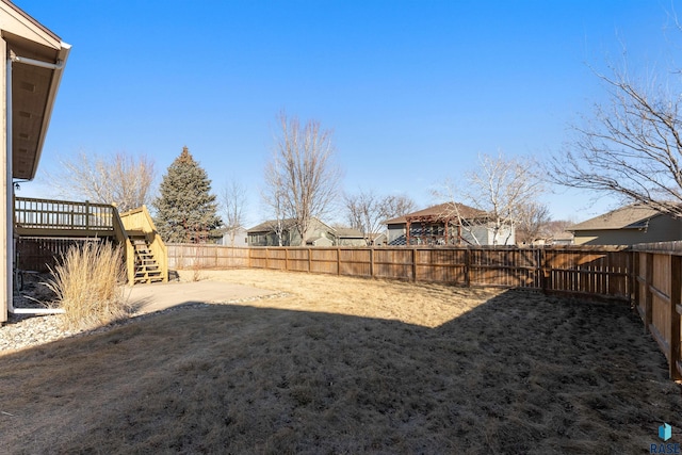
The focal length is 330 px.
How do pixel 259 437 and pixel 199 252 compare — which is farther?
pixel 199 252

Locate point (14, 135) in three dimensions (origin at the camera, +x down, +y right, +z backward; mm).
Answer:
(-2467, -8791, -8922)

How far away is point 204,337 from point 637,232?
23.1m

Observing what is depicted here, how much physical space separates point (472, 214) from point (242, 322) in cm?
1670

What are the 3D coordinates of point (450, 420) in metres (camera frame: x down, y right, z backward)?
(1.66, 0.94, -2.86)

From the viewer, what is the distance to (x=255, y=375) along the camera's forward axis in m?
3.53

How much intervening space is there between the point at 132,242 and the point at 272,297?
264 inches

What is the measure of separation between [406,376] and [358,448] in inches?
55.4

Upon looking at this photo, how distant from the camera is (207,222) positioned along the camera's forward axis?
28500 mm

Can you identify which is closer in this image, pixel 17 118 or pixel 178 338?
pixel 178 338

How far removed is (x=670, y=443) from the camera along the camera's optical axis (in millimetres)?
2469

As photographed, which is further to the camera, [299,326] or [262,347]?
[299,326]

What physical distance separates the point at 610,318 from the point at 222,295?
28.4ft

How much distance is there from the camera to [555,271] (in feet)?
27.8

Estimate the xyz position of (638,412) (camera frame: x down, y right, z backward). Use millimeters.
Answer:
(1652, 2653, -2953)

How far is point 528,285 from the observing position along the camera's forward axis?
9109 mm

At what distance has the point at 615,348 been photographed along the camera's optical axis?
4.77 m

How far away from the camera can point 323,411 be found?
2.92 metres

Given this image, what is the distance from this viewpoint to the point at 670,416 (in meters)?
2.86

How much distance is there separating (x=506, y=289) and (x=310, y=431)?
8.42 metres

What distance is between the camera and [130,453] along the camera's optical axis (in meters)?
2.24

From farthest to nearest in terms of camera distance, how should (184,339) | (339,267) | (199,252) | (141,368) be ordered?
(199,252), (339,267), (184,339), (141,368)

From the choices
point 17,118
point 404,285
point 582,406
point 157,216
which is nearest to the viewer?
point 582,406
